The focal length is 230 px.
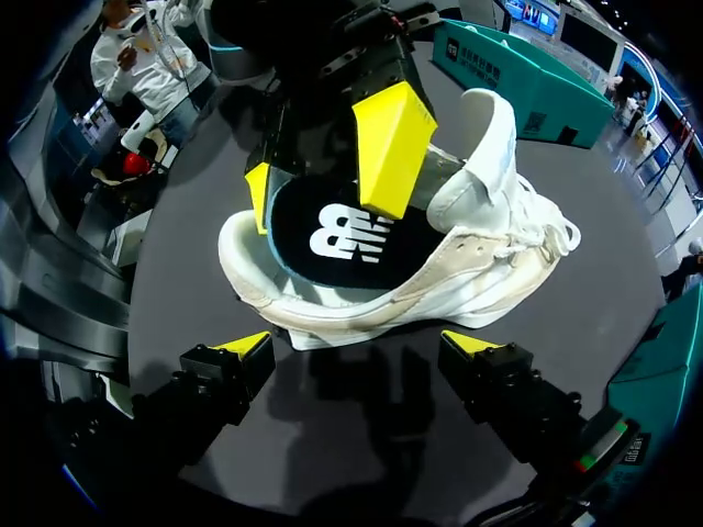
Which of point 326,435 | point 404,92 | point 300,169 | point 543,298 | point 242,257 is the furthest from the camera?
point 543,298

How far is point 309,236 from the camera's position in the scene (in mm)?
97

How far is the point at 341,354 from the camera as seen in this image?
18.0 centimetres

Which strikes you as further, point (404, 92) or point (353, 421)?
point (353, 421)

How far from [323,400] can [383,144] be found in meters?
0.186

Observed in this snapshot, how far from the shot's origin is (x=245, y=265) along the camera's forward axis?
9.7cm

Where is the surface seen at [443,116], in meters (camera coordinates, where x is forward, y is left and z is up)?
(0.308, -0.138, 0.218)

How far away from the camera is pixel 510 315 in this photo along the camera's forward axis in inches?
7.01

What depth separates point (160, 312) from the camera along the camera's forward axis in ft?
0.661

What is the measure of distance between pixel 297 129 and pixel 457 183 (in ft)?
0.313

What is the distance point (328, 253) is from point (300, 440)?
17.1cm

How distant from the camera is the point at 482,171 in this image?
70 millimetres

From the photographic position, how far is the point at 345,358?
178 mm

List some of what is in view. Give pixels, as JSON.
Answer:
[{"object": "insole", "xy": [331, 235]}]

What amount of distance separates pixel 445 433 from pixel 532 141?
437 millimetres

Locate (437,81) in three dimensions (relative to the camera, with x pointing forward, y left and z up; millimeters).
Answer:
(372, -171, 362)

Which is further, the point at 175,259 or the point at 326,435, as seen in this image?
the point at 175,259

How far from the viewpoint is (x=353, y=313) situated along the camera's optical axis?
0.111 meters
